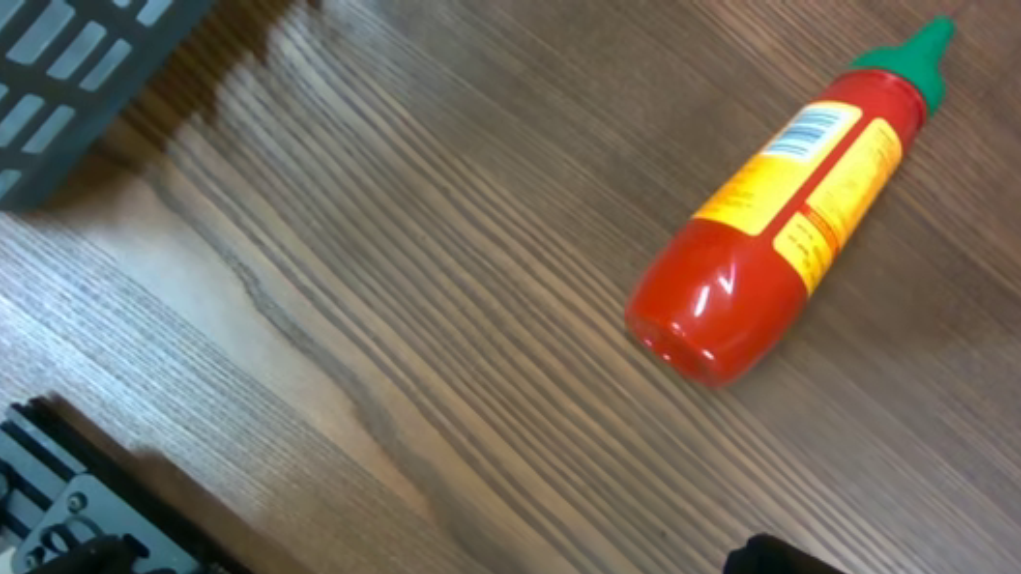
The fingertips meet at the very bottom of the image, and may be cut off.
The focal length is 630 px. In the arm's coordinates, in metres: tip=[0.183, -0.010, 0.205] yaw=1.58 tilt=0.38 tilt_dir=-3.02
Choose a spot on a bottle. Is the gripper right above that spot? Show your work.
Bottle: at (729, 283)
Where the gripper would land: (457, 381)
Gap right in the image ~ 0.109 m
Gap up in the image ~ 0.050 m
Image right, in the arm's axes = (cos(yaw), sin(yaw)) = (cos(1.58), sin(1.58)) = (-0.009, 1.000)
Image up, in the arm's axes = (-sin(yaw), cos(yaw)) = (-1.000, -0.009)
Move = gap right * image right + gap up * image up = 0.109 * (-0.009, 1.000) + 0.050 * (-1.000, -0.009) = (-0.051, 0.109) m
Goal = tip + move = (0.183, -0.010) + (-0.051, 0.109) = (0.132, 0.099) m
Distance to move = sqrt((-0.051)**2 + 0.109**2) = 0.120 m
Lined up (within 0.02 m)? 0.120 >= 0.02, so no
